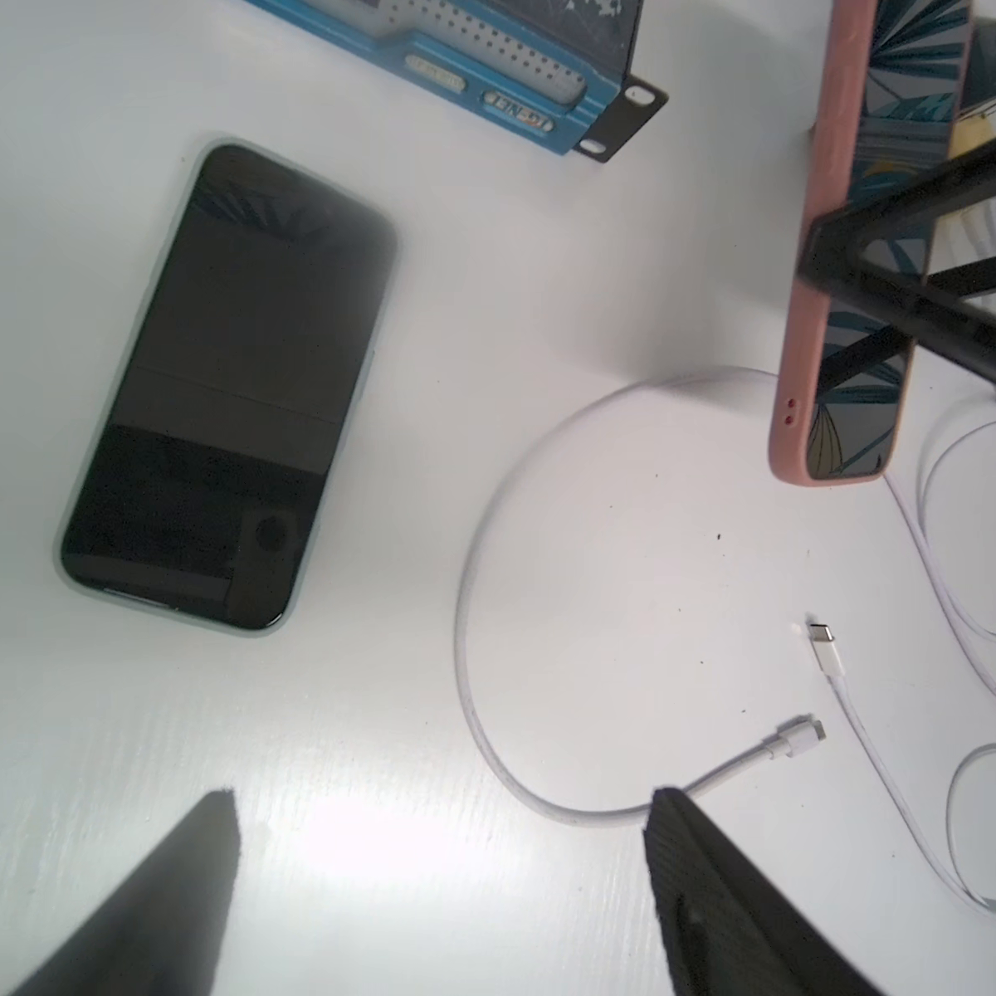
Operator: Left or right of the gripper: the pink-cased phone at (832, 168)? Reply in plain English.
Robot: In this image, the pink-cased phone at (832, 168) sits on the gripper's right.
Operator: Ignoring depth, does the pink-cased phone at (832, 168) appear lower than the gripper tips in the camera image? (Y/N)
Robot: N.
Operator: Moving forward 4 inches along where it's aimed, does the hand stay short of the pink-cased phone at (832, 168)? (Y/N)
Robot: Y
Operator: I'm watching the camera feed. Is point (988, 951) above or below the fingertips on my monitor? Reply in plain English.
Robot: Point (988, 951) appears below the fingertips in the frame.
